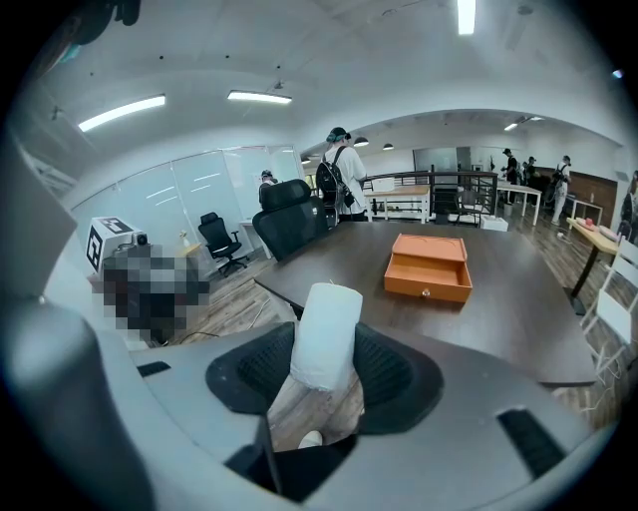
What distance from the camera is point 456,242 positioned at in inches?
17.66

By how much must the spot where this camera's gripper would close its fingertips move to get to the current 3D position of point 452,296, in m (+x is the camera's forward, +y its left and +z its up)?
(0.220, -0.365, -0.072)

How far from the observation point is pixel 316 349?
0.321ft

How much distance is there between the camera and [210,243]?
8.167 feet

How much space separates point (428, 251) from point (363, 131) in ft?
14.191

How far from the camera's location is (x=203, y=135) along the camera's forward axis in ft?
7.192

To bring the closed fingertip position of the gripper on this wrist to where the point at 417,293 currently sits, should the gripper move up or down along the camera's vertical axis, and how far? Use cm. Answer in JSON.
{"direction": "down", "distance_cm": 7.1}

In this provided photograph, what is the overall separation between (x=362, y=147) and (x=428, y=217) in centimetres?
380.2

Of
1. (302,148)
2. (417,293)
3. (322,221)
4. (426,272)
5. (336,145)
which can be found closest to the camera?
(417,293)

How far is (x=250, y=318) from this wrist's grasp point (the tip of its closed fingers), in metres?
1.692

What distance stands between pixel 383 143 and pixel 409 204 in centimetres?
272.3

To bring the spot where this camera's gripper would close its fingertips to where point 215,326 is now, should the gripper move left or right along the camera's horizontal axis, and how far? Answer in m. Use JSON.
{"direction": "left", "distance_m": 1.190}

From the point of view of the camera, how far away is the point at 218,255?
245.2cm

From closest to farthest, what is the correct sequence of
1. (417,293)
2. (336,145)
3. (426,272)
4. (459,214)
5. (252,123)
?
(417,293) < (426,272) < (336,145) < (459,214) < (252,123)

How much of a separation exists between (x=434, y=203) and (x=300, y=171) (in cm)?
365.9

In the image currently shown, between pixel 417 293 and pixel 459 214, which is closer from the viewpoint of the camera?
pixel 417 293

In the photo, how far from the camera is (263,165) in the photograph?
3384mm

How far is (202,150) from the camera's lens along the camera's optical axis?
2.277 meters

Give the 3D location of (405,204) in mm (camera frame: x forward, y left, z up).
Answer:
(3248, -2009, 1135)

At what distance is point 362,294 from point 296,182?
89.3 centimetres

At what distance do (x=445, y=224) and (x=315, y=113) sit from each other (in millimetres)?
4121

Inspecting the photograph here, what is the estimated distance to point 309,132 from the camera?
361.9 centimetres

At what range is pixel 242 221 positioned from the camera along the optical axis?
312.9 cm

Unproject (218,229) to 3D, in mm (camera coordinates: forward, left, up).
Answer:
(2626, 2028, 443)

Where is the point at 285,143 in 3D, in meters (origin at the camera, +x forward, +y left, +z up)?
(3.701, 1.021, 3.094)

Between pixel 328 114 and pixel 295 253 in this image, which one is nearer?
pixel 295 253

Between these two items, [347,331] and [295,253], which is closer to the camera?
[347,331]
